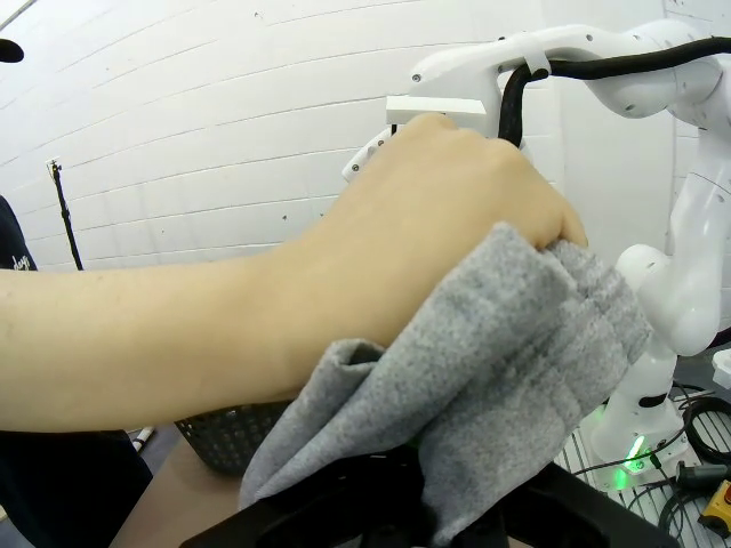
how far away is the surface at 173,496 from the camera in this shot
0.54 m.
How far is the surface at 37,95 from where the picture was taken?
1.68 m.
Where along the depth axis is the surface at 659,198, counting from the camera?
1.47 m.
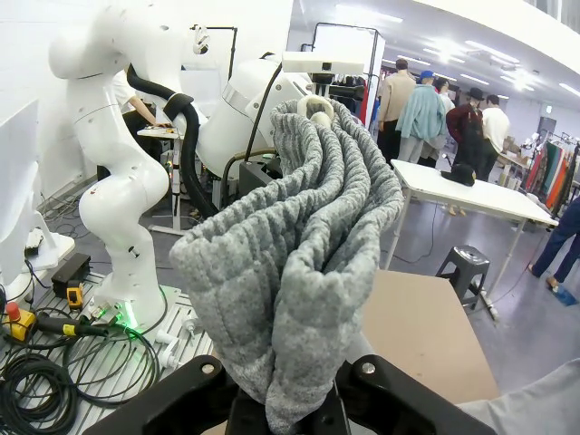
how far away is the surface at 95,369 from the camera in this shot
0.61 m.
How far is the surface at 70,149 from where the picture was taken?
2.87 m.
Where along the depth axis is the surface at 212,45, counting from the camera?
2.20 m.
